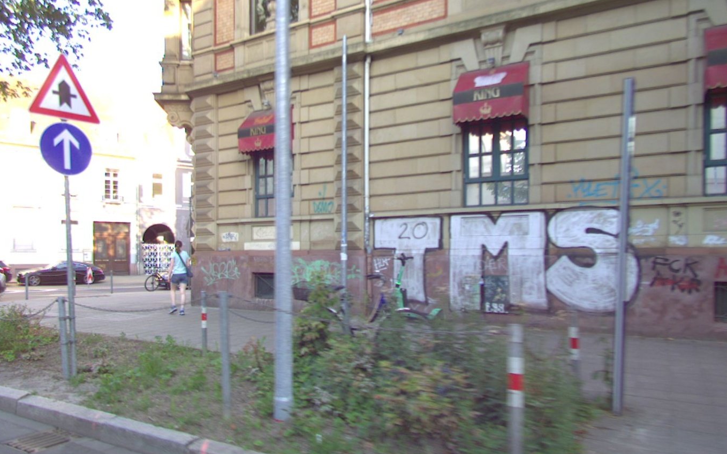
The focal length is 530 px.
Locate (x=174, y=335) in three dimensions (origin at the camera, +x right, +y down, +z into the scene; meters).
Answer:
(-3.14, 1.75, 8.61)

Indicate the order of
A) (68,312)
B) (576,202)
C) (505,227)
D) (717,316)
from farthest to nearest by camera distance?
(68,312) > (505,227) > (576,202) > (717,316)

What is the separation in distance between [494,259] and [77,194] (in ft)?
109

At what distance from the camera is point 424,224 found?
32.7 feet

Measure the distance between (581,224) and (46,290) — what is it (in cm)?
2448

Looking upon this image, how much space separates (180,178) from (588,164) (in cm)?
3488

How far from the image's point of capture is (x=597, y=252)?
8576 mm

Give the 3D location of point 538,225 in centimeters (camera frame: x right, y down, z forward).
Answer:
(283, 0, 897)

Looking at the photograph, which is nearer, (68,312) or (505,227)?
(505,227)

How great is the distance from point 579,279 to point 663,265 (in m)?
1.12

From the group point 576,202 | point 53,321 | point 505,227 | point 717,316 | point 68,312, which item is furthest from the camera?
point 68,312

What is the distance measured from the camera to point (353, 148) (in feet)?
34.5

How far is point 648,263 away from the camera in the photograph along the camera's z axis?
8195mm

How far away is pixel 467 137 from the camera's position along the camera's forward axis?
32.1 ft

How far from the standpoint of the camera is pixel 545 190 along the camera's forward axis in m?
8.95

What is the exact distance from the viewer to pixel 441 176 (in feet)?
32.2

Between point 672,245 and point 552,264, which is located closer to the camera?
point 672,245

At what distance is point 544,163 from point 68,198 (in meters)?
33.7

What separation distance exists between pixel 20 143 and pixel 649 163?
114ft

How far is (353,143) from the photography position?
34.6 ft

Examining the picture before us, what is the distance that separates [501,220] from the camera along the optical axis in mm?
9269

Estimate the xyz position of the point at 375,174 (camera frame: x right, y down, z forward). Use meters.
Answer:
(0.20, -0.98, 10.43)

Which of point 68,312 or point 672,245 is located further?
point 68,312
